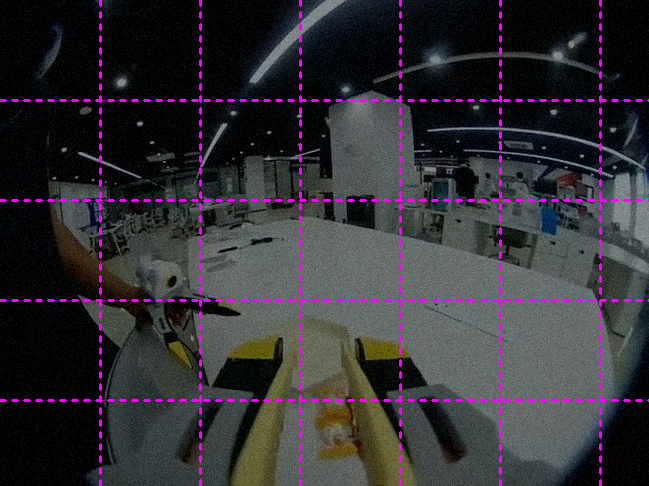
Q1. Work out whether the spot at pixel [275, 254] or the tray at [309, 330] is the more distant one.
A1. the spot at pixel [275, 254]

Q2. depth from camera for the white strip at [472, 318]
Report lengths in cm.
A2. 45.6 centimetres

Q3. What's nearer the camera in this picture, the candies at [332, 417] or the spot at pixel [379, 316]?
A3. the candies at [332, 417]

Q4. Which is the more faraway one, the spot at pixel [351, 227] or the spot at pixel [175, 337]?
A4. the spot at pixel [351, 227]

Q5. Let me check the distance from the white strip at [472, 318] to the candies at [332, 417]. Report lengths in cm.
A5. 45.3 centimetres

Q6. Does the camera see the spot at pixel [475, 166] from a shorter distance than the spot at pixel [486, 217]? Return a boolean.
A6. false

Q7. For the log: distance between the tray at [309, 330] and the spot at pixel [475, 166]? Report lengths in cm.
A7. 735.2 centimetres

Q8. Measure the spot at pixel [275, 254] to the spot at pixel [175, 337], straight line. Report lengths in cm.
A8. 84.6 centimetres

